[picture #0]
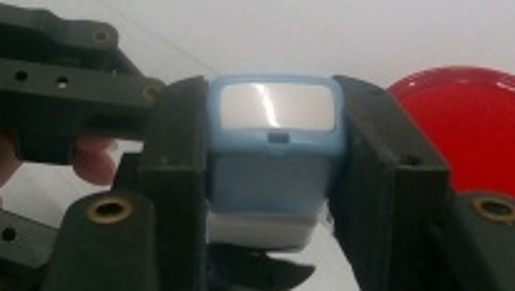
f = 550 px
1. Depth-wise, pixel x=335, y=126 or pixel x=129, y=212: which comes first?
Pixel x=129, y=212
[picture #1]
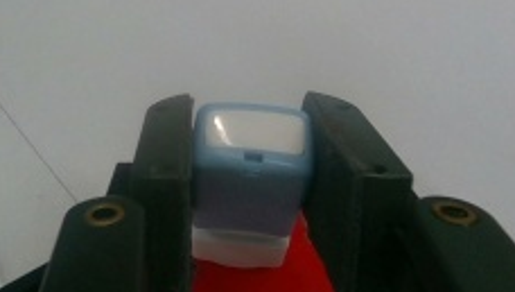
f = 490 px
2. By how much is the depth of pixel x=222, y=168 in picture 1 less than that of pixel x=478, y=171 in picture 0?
11.3 cm
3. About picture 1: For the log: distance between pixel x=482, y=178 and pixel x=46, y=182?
14.8 cm
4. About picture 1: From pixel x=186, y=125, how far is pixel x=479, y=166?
12.4 cm
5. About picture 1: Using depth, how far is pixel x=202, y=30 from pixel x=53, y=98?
6.7 cm
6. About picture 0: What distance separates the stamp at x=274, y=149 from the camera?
8.7 cm
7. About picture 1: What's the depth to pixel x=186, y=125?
9.1 cm
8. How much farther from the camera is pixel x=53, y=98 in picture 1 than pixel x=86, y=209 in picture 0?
11.2 cm
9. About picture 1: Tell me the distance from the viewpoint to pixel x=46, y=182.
16.3 cm
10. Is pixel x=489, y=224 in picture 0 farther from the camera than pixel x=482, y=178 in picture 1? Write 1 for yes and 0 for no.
0
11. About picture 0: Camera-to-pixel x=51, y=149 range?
15.4 cm
